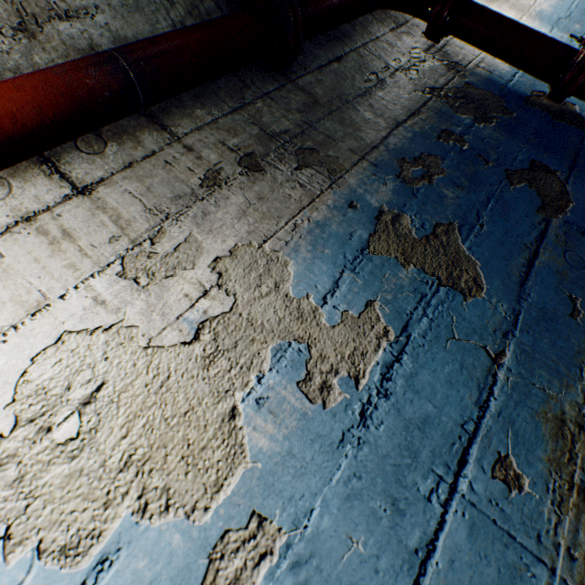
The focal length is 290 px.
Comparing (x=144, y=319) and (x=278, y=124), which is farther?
(x=278, y=124)

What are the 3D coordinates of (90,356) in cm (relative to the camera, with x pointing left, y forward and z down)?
(61, 88, 19)

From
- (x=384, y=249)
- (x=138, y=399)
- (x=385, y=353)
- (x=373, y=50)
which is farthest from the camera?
(x=373, y=50)

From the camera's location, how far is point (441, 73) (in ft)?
7.20

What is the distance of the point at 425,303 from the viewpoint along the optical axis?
1171mm

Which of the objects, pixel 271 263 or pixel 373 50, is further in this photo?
pixel 373 50

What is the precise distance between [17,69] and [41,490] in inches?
59.1

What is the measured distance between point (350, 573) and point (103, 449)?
71cm

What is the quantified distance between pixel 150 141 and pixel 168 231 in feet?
1.66

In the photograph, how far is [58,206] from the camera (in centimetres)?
110

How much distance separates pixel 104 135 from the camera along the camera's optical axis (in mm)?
1259

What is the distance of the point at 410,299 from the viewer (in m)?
1.17

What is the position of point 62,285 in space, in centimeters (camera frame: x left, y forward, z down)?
(76, 97, -2)

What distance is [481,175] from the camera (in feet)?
5.41

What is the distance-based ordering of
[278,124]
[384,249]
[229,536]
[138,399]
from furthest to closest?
1. [278,124]
2. [384,249]
3. [138,399]
4. [229,536]

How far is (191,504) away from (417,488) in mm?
634

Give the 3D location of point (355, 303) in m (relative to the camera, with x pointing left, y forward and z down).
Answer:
(-0.24, 1.12, 0.04)

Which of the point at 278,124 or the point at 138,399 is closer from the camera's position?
the point at 138,399

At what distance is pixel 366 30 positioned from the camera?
226 centimetres

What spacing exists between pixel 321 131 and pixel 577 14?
3.89m

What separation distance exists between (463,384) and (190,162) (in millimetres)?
1437

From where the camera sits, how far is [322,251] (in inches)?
47.8

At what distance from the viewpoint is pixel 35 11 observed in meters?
1.17
